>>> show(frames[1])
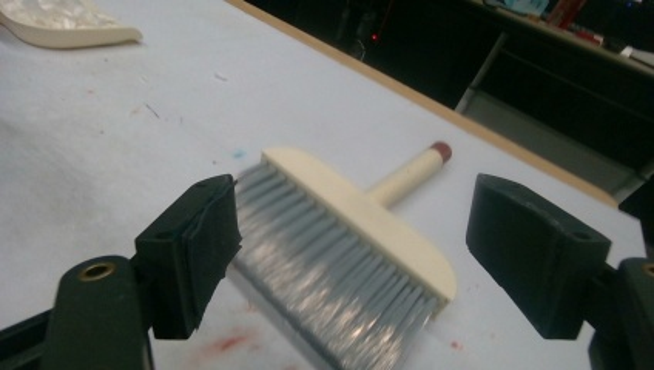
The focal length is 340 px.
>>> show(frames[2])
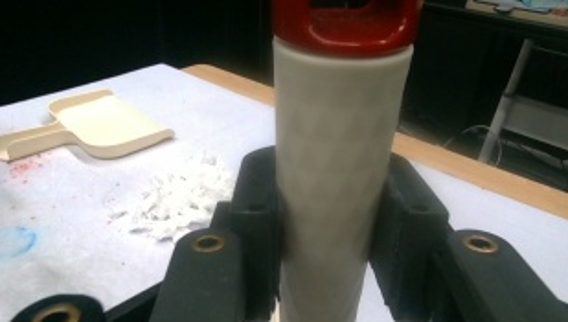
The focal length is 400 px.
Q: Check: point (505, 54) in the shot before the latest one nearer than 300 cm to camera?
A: yep
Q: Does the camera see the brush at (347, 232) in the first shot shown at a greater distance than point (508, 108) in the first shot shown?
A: nope
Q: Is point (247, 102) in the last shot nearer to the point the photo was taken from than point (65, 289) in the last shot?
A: nope
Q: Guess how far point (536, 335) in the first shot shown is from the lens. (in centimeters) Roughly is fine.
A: approx. 22 cm
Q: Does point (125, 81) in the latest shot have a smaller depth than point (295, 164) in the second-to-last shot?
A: nope
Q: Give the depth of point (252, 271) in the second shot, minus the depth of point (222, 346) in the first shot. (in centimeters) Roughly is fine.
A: -8 cm
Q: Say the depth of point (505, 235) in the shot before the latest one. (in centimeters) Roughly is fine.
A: approx. 9 cm
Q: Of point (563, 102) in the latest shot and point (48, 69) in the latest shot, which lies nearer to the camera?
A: point (48, 69) in the latest shot
